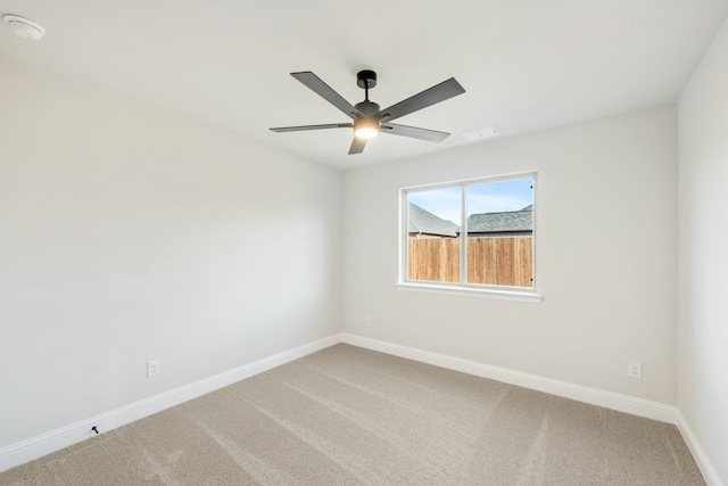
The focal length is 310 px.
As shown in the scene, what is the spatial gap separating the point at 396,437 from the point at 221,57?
2723 millimetres

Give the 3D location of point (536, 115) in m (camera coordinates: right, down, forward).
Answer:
(1.44, -1.07, 2.59)

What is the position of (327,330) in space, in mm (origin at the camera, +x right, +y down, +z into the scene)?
(-497, 1177, 4156)

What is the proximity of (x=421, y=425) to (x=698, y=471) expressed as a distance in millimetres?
1614

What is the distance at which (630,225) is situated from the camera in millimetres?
2498

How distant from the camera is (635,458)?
1943 mm

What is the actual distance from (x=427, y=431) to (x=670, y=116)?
3.00 metres

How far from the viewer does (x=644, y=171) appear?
2445 millimetres

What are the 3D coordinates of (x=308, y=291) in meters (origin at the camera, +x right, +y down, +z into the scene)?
(-0.70, 0.62, 3.91)

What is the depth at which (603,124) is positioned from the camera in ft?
8.57

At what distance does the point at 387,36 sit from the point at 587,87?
1502 mm

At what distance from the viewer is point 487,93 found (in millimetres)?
2254

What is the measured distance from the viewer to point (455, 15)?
4.94ft

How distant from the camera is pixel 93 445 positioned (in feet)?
6.77

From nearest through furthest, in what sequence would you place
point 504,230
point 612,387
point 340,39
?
1. point 340,39
2. point 612,387
3. point 504,230

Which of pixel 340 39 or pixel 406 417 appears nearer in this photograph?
pixel 340 39

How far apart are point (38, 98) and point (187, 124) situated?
3.00ft

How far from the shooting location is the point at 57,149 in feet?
6.78

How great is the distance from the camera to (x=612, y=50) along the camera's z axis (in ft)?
5.75

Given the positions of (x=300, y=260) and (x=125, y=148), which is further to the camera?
(x=300, y=260)

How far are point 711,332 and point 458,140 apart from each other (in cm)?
235

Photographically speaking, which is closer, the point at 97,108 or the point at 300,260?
the point at 97,108

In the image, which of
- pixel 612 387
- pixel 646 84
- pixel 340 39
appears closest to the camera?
pixel 340 39
